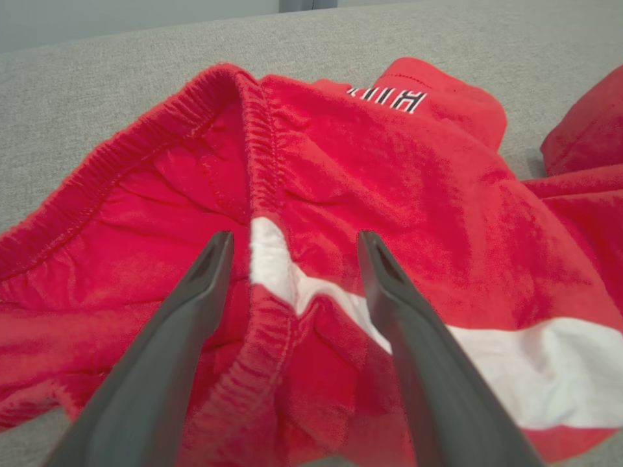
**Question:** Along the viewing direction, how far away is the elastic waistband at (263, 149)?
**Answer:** 10.8 centimetres

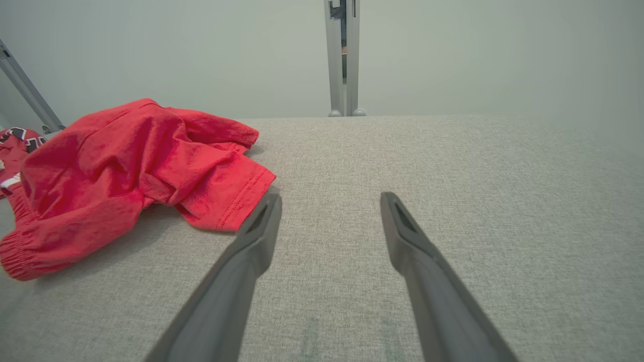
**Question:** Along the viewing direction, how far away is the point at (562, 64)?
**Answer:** 57.0 centimetres

